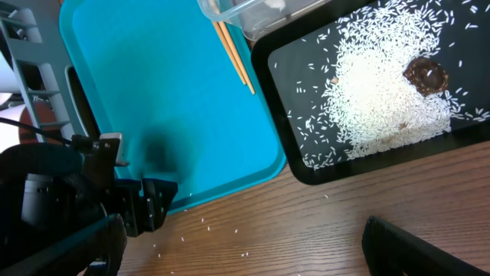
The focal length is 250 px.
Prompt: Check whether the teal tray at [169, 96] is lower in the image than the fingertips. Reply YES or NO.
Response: NO.

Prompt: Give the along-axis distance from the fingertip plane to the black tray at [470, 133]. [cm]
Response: 16.5 centimetres.

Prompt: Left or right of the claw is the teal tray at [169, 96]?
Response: Left.

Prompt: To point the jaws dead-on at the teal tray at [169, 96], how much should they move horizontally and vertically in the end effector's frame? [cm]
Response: Left: 11.8 centimetres; down: 3.5 centimetres.

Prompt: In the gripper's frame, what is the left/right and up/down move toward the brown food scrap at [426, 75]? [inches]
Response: Right: 7.5 inches; up: 0.9 inches.

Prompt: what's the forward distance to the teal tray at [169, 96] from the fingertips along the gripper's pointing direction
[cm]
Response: 31.2 centimetres.

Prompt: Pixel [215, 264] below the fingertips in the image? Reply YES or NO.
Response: YES.

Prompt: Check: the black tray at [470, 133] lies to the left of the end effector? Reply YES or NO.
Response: NO.

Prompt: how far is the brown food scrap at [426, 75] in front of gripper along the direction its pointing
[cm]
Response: 18.9 centimetres.

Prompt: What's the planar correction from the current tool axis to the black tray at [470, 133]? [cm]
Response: Right: 23.7 centimetres; down: 3.2 centimetres.

